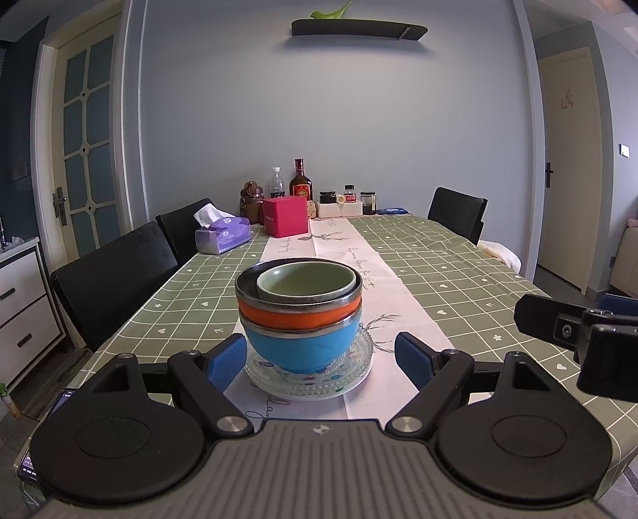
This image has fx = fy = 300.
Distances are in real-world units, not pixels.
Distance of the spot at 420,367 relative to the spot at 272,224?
0.893 m
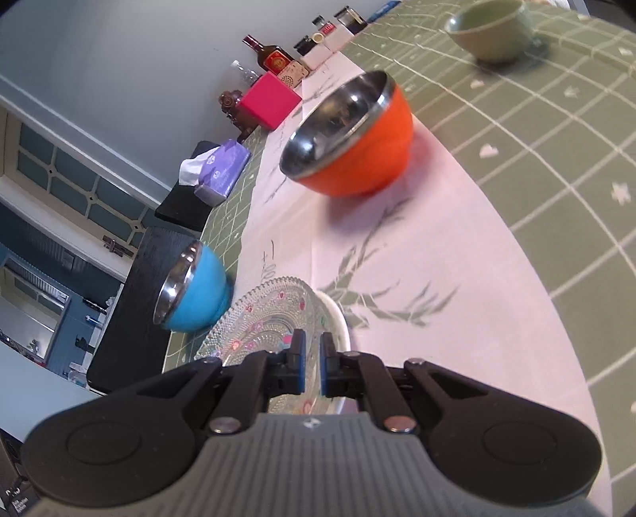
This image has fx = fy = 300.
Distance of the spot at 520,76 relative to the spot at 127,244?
2.123 m
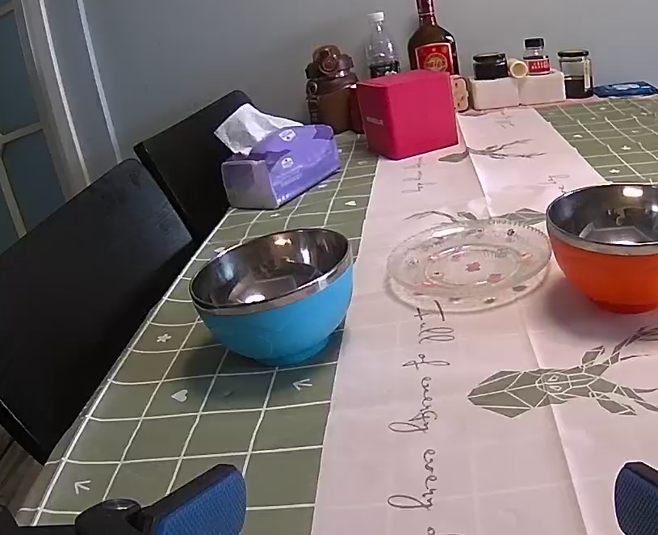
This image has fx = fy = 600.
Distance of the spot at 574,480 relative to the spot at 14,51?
1.718 m
